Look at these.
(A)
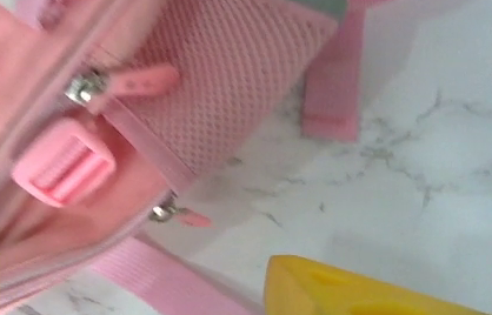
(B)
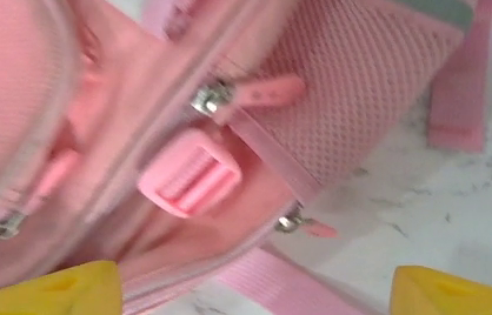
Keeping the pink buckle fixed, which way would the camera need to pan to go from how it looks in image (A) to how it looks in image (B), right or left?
left
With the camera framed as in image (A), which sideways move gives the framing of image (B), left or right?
left
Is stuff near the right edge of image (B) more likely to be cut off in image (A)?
no
